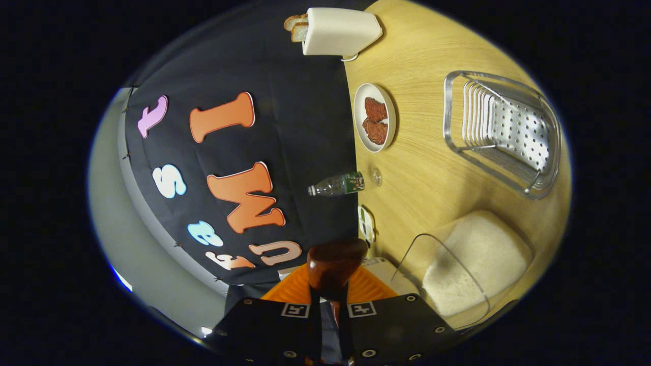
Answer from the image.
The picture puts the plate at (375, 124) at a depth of 38 centimetres.
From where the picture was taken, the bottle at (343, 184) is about 44 centimetres away.
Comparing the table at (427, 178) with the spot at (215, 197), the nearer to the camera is the table at (427, 178).
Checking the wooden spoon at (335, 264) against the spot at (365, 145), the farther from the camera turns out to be the spot at (365, 145).
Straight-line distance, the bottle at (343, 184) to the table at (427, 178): 23 centimetres.
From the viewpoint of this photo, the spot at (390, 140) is 35 centimetres away.
